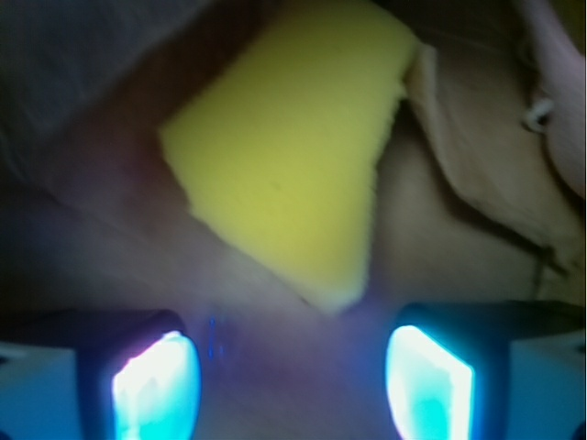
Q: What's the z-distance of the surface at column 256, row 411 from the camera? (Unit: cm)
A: Roughly 7.3 cm.
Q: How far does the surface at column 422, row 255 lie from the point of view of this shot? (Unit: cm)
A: Estimated at 7.5 cm.
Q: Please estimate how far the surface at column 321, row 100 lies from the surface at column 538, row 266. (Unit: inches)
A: 2.6 in
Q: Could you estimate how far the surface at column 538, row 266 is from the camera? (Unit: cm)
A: Roughly 6.9 cm from the viewpoint.
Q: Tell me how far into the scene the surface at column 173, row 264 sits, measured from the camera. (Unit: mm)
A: Its depth is about 77 mm.
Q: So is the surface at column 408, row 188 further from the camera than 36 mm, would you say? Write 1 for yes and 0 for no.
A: 1
